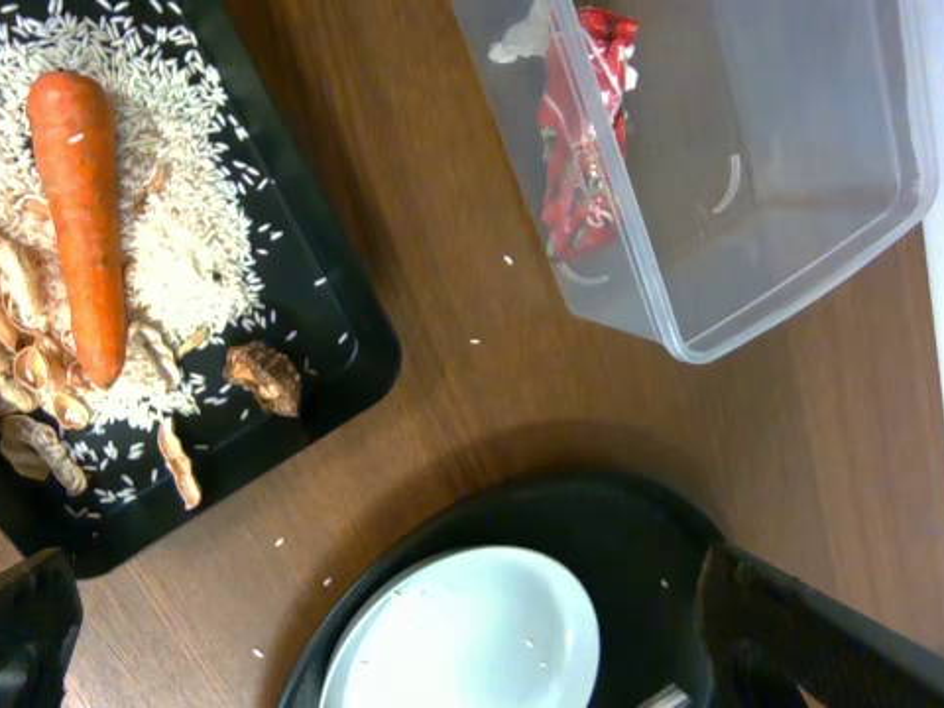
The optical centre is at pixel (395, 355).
position of the carrot wrt camera, x right, y down, z forward, units inches?
-5.0, -3.8, 9.8
Hey, could you tell me where the brown chunk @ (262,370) sits relative to the gripper camera? Give me x, y, z in inches, with the axes defined as x right, y down, z forward.
-2.5, 0.3, 12.1
The camera defines the axes x right, y down, z forward. What's the position of the red snack wrapper relative to it in inches?
3.6, -2.7, 12.4
